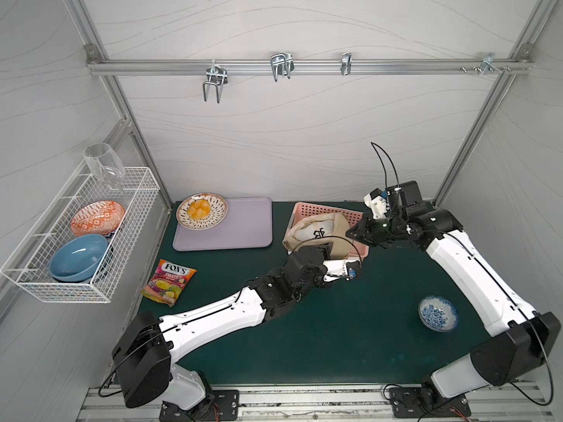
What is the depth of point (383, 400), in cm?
76.4
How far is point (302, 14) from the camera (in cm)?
74.3
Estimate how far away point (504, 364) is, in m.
0.43
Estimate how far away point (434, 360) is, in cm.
82.1
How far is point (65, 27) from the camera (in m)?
0.70
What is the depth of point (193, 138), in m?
1.01
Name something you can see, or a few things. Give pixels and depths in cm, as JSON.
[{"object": "patterned plate with yellow food", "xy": [197, 211], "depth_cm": 115.5}, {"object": "metal double hook", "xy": [217, 75], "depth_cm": 79.8}, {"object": "orange patterned bowl", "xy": [103, 217], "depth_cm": 72.8}, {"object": "Fox's candy bag", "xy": [169, 277], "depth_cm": 98.2}, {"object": "small metal hook", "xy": [346, 64], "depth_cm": 79.8}, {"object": "metal hook", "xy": [286, 63], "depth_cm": 76.9}]
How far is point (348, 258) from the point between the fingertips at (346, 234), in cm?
13.5
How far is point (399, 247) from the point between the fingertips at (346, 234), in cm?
15.7
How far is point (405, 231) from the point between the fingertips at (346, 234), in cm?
22.4
